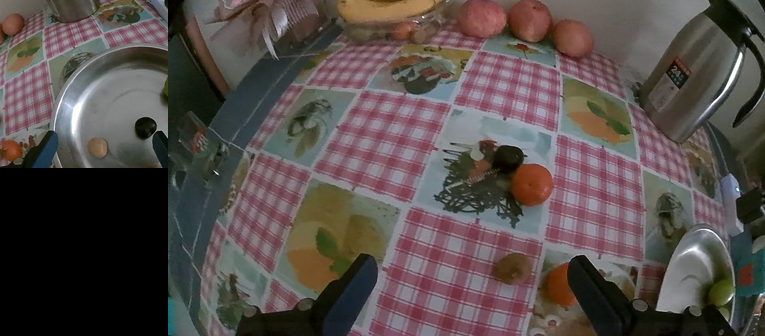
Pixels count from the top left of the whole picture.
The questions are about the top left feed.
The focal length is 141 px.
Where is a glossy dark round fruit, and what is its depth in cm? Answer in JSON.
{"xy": [145, 128], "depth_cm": 15.8}
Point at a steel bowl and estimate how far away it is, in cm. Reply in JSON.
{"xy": [68, 98], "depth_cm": 19.0}
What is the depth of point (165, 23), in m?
0.243
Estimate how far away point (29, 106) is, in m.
0.227
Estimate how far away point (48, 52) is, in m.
0.268
